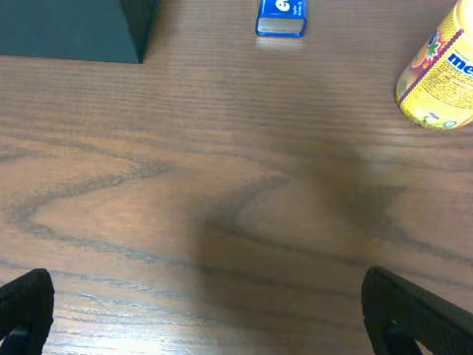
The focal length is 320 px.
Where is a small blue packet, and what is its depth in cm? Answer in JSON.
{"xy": [281, 21], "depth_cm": 25.1}
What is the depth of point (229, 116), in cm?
23.9
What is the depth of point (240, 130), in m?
0.23
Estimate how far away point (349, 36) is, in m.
0.26
